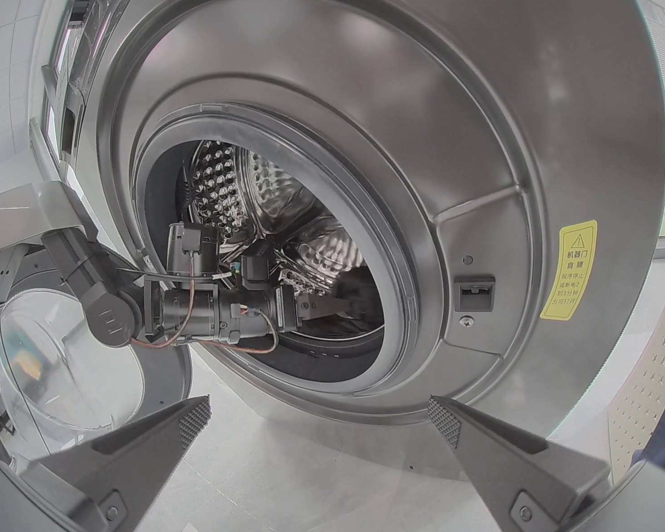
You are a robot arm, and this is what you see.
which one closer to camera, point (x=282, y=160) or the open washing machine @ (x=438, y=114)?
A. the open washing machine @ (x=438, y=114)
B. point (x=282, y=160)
A. the open washing machine @ (x=438, y=114)
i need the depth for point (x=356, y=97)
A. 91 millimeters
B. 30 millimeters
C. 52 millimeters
A. 91 millimeters
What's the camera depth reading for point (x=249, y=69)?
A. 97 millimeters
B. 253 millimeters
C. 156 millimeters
A. 97 millimeters
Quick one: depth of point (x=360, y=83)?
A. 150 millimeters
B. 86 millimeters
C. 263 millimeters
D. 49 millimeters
B. 86 millimeters
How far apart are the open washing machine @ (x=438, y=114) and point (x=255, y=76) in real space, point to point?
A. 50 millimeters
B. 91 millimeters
B. 91 millimeters
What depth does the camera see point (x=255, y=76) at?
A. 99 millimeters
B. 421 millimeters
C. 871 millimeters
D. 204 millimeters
A. 99 millimeters
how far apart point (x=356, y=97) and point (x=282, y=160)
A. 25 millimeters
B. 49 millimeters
B. 49 millimeters
